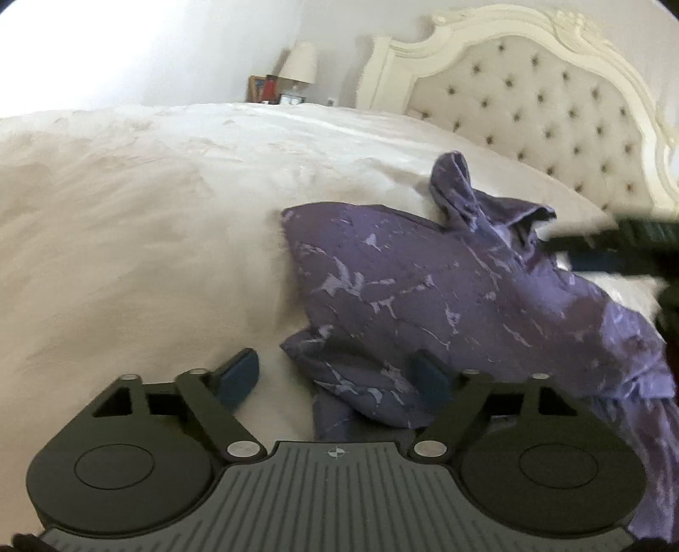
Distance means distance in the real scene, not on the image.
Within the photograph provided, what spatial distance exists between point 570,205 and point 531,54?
0.725 m

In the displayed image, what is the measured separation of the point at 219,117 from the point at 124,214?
43.9 cm

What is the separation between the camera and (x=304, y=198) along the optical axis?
0.295m

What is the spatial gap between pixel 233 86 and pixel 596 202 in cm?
181.8

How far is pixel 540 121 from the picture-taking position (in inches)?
40.37

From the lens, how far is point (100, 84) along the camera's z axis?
0.778 meters

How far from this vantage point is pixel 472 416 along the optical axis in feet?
0.234

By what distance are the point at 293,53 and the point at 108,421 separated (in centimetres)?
180.4

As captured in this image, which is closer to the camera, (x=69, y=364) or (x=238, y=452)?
(x=238, y=452)

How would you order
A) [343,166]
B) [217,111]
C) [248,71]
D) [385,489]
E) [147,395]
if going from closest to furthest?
[385,489] → [147,395] → [343,166] → [217,111] → [248,71]

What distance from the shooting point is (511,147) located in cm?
114.5

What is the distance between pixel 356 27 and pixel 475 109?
31.37 inches

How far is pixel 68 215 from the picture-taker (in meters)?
0.155

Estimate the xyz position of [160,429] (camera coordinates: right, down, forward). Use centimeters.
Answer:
(-4.2, 3.4, 6.2)

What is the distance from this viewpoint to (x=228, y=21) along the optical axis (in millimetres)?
1058

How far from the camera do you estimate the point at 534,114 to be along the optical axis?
103.1 cm

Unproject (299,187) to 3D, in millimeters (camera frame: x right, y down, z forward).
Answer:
(-39, -101, 317)

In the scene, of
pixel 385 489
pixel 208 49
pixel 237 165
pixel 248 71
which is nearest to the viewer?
pixel 385 489

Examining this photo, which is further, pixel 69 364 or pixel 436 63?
pixel 436 63

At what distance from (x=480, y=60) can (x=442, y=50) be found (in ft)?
0.605

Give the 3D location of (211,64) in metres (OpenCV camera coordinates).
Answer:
(-0.596, -1.049, 1.160)

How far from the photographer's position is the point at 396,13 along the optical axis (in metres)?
1.162

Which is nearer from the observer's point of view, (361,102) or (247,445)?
(247,445)
